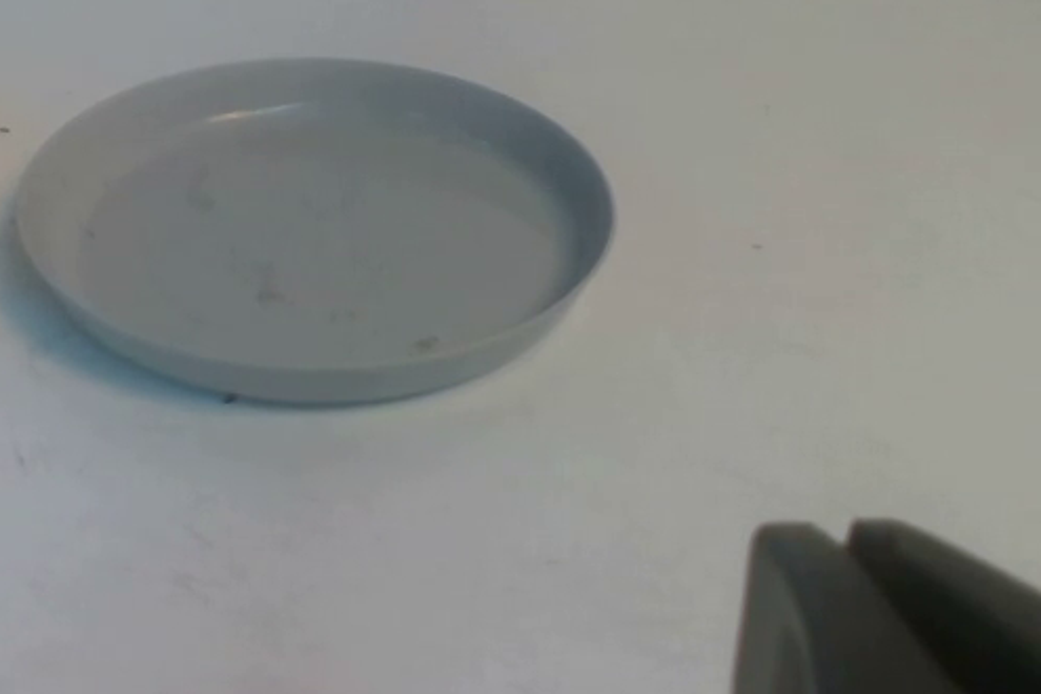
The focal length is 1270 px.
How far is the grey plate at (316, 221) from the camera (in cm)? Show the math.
Real span ≈ 18.8 cm
Edge pixels: (17, 232), (610, 232)
Span in the image = 610 - 17 = 593 px
Depth = focal length * real span / span in the image = 1270 * 18.8 / 593 = 40.3 cm
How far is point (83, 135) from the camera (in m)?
0.443
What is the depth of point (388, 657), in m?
0.295
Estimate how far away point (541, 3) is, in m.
0.596
